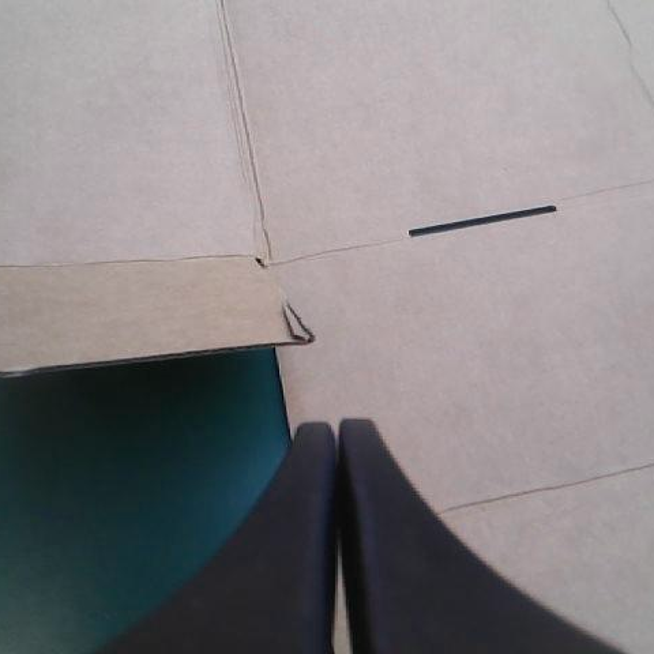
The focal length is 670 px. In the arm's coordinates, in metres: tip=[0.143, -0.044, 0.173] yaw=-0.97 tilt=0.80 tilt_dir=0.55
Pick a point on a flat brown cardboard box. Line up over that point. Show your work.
Flat brown cardboard box: pixel (470, 341)
Going straight down, the gripper lands at: (321, 532)
Gap right in the picture ≈ 0.054 m
Gap up in the picture ≈ 0.064 m
Picture right, in the arm's axes = (cos(yaw), sin(yaw)) = (cos(-0.97), sin(-0.97)) = (0.565, -0.825)
Picture up, in the arm's axes = (-sin(yaw), cos(yaw)) = (0.825, 0.565)
Move = gap right × picture right + gap up × picture up = 0.054 × (0.565, -0.825) + 0.064 × (0.825, 0.565) = (0.083, -0.008) m
New position = tip + move = (0.143, -0.044) + (0.083, -0.008) = (0.226, -0.052) m
Length of the move = √(0.083² + (-0.008)²) = 0.083 m
Lined up already (within 0.02 m)? 0.083 ≥ 0.02, so no
